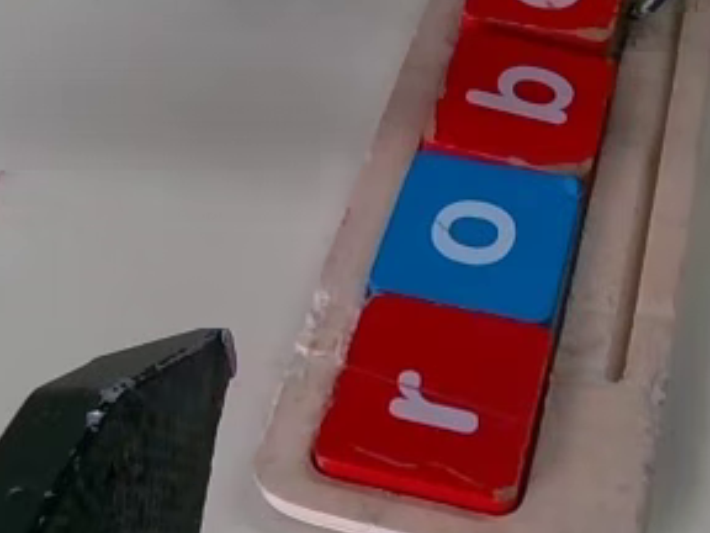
Q: Estimate the true distance between point x=131, y=297 and the wooden tray near x=656, y=317. Reply in plain English.
A: Straight line: 8.8 cm.
Q: Estimate depth: point x=161, y=171. Reply in plain English.
A: I'd say 18.5 cm.
Q: Please verify whether the lens is less than 30 cm from the wooden tray near x=656, y=317. True or false?
A: true
Q: What is the distance between the camera and point x=131, y=297? Reply in plain English.
A: The camera is 16.9 cm from point x=131, y=297.
Q: distance from camera to point x=124, y=373? Reply in plain English.
A: Roughly 8.3 cm from the viewpoint.
Q: Work out which of point x=681, y=210 and point x=183, y=418 is closer to the camera. Reply in plain English.
A: That's point x=183, y=418.
Q: What's the z-distance of point x=62, y=230 from the camera? Reply in plain English.
A: Approximately 17.8 cm.
